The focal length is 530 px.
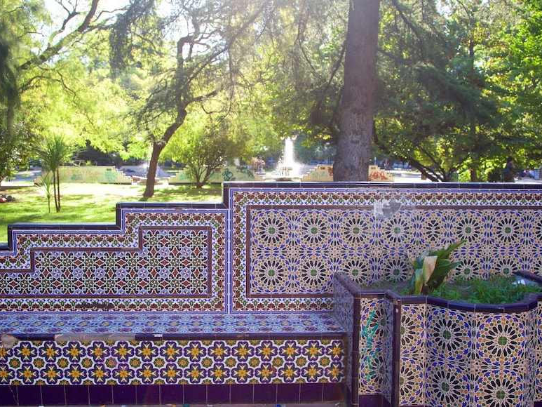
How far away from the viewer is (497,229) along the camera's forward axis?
4472 mm

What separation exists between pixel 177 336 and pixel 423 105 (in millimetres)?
13471

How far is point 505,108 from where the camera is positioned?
16.4 m

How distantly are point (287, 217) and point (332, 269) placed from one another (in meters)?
0.56

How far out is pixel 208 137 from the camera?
22.8m

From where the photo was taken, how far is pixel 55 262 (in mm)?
4201

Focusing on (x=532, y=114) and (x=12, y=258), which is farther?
(x=532, y=114)

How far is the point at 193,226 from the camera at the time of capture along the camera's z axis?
4.25 m

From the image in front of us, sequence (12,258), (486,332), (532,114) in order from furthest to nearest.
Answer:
(532,114) > (12,258) > (486,332)

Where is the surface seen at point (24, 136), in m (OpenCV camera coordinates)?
(-8.27, -2.24, 17.59)

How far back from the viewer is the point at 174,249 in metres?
4.27

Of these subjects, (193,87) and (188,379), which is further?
(193,87)

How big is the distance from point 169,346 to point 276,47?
6.46 meters

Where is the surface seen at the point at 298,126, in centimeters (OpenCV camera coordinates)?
(78, -222, 1550)

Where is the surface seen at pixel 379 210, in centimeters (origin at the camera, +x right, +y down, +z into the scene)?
(87, 6, 435)

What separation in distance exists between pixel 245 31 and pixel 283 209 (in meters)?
5.17

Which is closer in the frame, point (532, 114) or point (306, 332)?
point (306, 332)

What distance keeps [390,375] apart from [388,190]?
144cm

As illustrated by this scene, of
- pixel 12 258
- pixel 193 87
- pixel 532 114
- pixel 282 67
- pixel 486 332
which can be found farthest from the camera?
pixel 532 114

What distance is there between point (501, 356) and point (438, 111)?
13.3 metres

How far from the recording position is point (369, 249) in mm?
4381

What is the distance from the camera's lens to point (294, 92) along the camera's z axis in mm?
11867

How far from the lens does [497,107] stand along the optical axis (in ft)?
50.5
